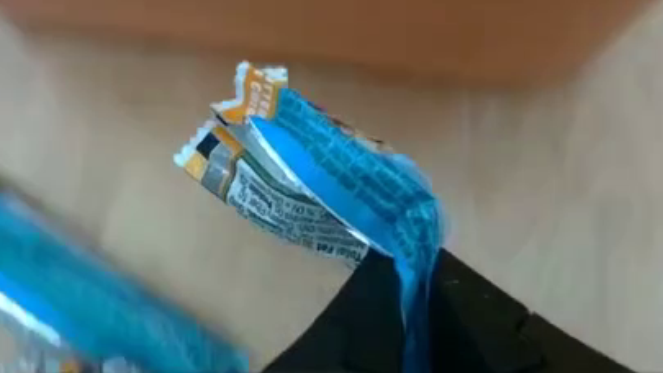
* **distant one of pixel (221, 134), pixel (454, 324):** Pixel (221, 134).
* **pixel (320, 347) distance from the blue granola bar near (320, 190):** 39 mm.
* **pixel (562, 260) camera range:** 155 mm.
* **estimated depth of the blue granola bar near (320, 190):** 98 mm.
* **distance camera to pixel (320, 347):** 64 mm.
